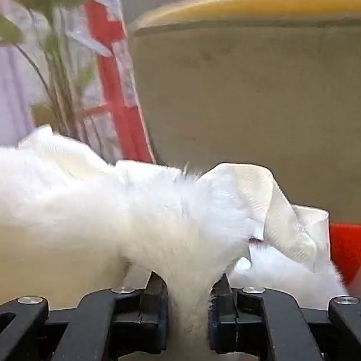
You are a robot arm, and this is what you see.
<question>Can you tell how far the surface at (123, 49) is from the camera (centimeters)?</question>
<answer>89.3 centimeters.</answer>
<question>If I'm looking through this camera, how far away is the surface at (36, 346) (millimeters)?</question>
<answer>79 millimeters.</answer>
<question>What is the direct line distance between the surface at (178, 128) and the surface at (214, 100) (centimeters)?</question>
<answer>7.3 centimeters.</answer>
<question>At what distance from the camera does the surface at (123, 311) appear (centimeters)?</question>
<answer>9.4 centimeters.</answer>
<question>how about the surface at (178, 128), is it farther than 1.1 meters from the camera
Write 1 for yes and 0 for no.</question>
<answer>0</answer>
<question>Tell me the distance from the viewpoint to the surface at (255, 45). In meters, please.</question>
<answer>0.335 meters.</answer>
